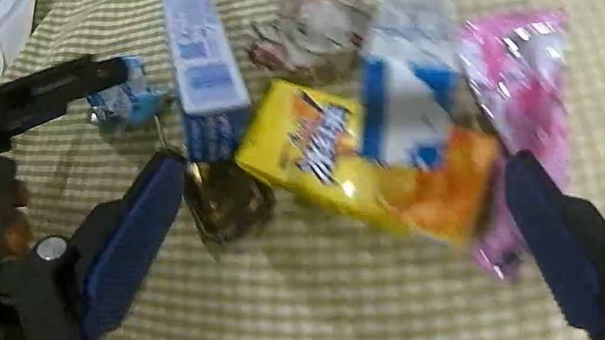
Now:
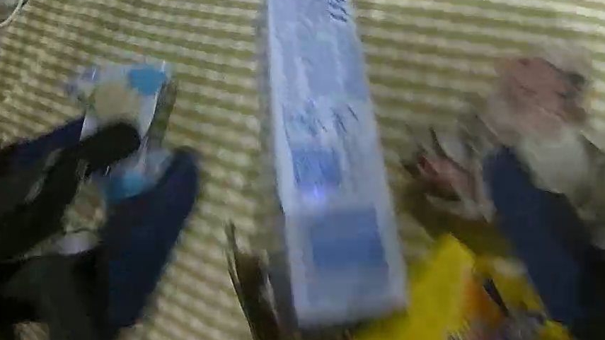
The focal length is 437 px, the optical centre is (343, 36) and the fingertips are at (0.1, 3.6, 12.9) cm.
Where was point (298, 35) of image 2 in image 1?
[179, 3]
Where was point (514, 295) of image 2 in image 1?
[323, 99]
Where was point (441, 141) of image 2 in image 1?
[260, 30]
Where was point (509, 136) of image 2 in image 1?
[294, 14]
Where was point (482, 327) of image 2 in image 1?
[309, 124]
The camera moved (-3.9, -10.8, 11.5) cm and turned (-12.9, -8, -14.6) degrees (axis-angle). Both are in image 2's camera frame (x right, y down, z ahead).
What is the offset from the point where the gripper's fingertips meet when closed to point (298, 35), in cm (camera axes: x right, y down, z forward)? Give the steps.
In image 1: (179, 3)
Lens distortion: small
With the camera's turn undone = (179, 3) rotated by (12.9, 8, 14.6) degrees = (265, -129)
Shift in y = -129 - 35 = -164 px
Pixels from centre = -129 - 36 = -165 px
Depth = (focal length × move down - pixels from centre × move ahead) / shift = (437 × (-10.8) - (-165) × 11.5) / (-164) = (-4719.6 - (-1897.5)) / (-164) = -2822.1 / (-164) = 17.2 cm
Right of the camera = (x - centre x) × depth / focal length = (298 - 343) × 17.2 / 437 = -1.8 cm
Down from the camera = (y - centre y) × depth / focal length = (35 - 36) × 17.2 / 437 = 0.0 cm
Offset = (right, down, depth) - fingertips = (-1.8, 0.0, 17.2) - (0.1, 3.6, 12.9) = (-1.9, -3.6, 4.3) cm
Would the fingertips close on that exact spot? no
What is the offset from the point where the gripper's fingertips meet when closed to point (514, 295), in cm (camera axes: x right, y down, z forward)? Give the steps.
In image 1: (323, 99)
Lens distortion: too large to triangulate
Estimated depth ≈ 12.2 cm
Right of the camera ≈ 5.9 cm
Down from the camera ≈ 8.9 cm
Offset = (right, down, depth) - fingertips = (5.9, 8.9, 12.2) - (0.1, 3.6, 12.9) = (5.8, 5.3, -0.7) cm
Would the fingertips close on that exact spot? no
